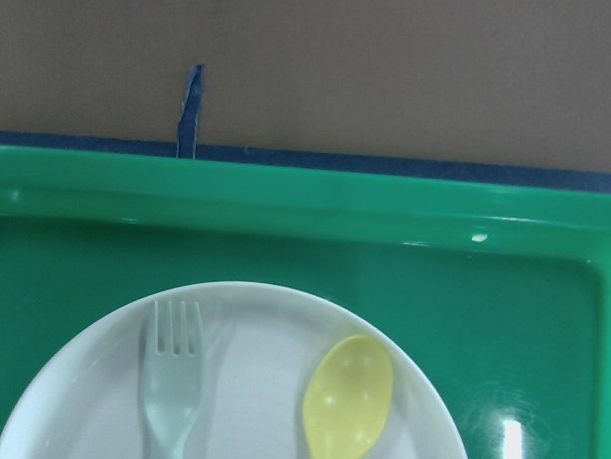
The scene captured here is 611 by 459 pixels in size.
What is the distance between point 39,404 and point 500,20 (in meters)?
0.259

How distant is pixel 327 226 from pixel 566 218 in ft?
0.307

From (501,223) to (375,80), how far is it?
0.275 ft

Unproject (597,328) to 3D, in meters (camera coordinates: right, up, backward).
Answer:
(0.131, -0.044, -0.207)

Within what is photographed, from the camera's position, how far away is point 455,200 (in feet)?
0.577

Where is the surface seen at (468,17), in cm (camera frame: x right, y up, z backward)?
(7.5, 9.7, -21.2)

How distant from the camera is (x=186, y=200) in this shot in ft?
0.582

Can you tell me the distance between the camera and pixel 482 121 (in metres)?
0.211

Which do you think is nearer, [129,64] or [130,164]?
[130,164]

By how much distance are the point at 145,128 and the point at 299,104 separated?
0.069 metres

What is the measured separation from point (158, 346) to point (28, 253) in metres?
0.071

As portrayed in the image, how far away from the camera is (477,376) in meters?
0.205

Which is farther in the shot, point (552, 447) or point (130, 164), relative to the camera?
point (552, 447)

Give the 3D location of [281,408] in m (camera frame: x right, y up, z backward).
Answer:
(-0.010, -0.077, -0.197)

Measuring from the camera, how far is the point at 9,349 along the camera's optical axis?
0.198 m

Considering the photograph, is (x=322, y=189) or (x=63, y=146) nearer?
(x=322, y=189)

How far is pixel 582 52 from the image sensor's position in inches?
8.40

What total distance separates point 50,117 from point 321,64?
12.3 centimetres

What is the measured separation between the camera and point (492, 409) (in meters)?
0.205

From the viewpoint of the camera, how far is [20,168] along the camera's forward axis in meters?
0.172

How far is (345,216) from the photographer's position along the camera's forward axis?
0.605 feet
